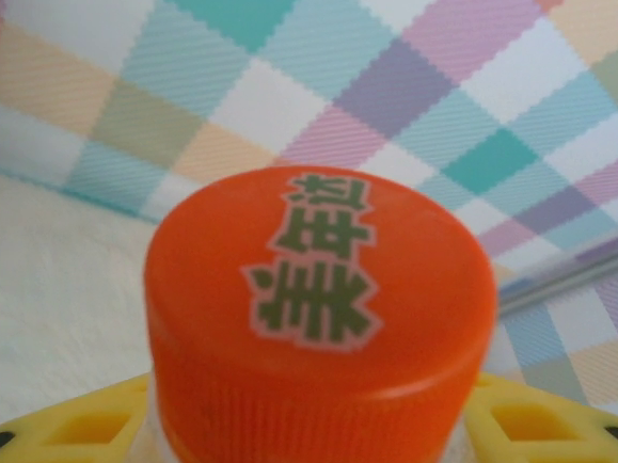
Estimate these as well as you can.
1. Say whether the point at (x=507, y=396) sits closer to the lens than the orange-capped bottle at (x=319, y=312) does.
No
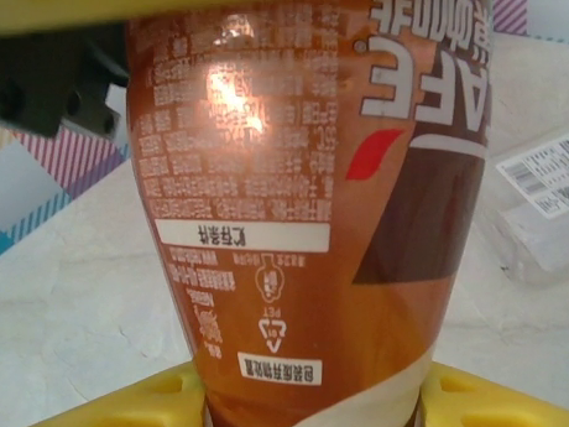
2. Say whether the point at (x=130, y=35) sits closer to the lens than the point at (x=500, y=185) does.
Yes
